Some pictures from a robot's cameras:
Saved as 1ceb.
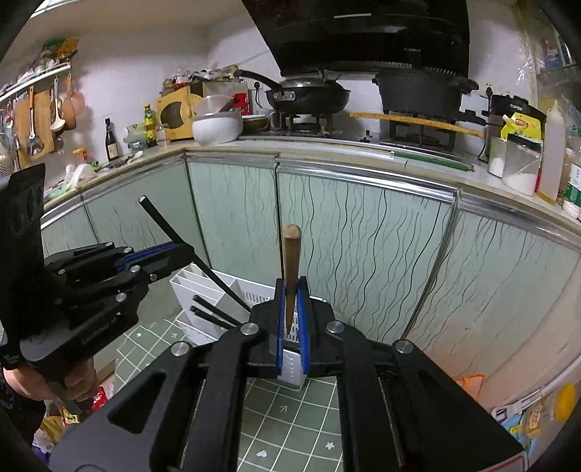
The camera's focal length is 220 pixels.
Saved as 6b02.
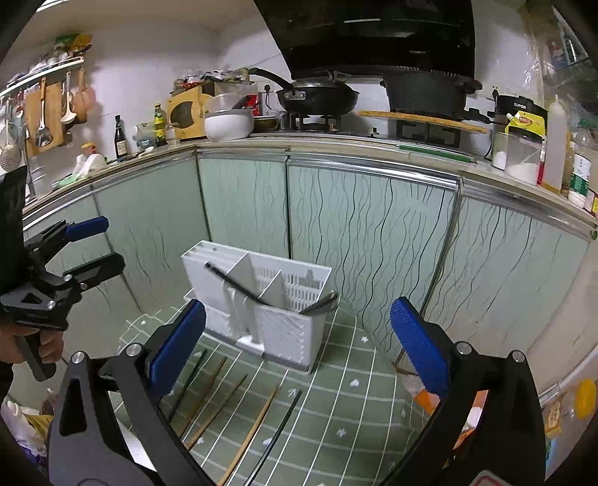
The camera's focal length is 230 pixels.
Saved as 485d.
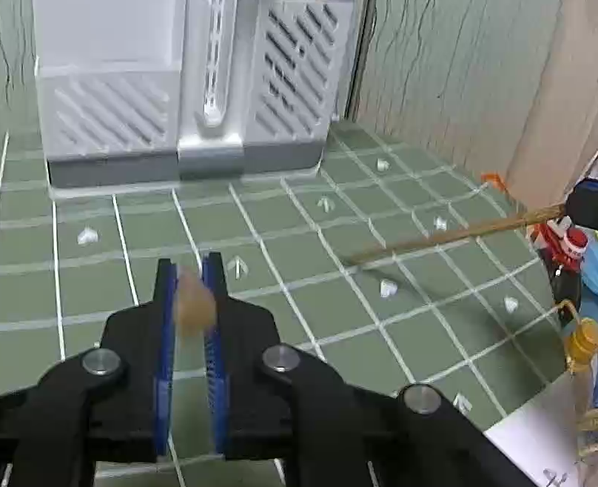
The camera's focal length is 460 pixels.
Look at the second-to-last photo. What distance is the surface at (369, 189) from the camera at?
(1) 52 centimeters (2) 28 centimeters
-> (1) 52 centimeters
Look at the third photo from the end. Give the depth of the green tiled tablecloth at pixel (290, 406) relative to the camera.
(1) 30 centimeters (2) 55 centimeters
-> (1) 30 centimeters
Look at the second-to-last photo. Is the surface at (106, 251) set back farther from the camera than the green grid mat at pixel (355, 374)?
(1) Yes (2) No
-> (1) Yes
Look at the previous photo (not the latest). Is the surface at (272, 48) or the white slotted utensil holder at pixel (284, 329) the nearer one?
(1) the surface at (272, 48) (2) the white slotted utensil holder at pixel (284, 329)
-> (2) the white slotted utensil holder at pixel (284, 329)
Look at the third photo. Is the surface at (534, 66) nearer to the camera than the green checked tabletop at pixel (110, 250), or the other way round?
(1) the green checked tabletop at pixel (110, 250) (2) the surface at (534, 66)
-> (1) the green checked tabletop at pixel (110, 250)
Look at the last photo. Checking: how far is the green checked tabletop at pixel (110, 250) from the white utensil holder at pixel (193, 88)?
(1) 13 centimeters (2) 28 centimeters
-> (1) 13 centimeters
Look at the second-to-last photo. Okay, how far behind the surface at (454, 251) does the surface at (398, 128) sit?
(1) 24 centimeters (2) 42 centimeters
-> (1) 24 centimeters
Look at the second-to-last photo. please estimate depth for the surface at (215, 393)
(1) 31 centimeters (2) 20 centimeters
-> (1) 31 centimeters
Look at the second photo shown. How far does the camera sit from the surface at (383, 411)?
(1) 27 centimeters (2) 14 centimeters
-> (1) 27 centimeters
